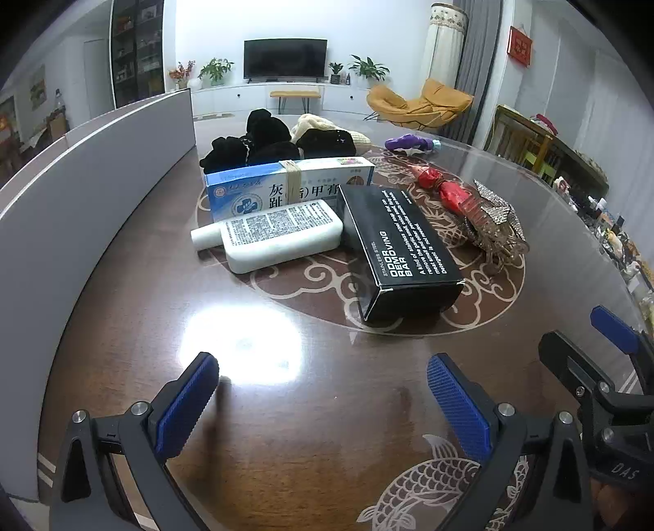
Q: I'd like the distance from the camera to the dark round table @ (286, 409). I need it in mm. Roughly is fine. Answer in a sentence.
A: It's roughly 113 millimeters from the lens.
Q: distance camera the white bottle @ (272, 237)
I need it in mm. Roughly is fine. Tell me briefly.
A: Roughly 169 millimeters from the viewpoint.
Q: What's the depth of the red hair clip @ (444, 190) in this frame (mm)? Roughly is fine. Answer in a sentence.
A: It's about 241 millimeters away.
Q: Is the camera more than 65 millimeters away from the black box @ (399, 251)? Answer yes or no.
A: yes
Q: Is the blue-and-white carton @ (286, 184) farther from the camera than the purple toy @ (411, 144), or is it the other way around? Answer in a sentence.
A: That would be the purple toy.
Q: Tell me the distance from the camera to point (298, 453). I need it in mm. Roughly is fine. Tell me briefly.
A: Around 98 millimeters.
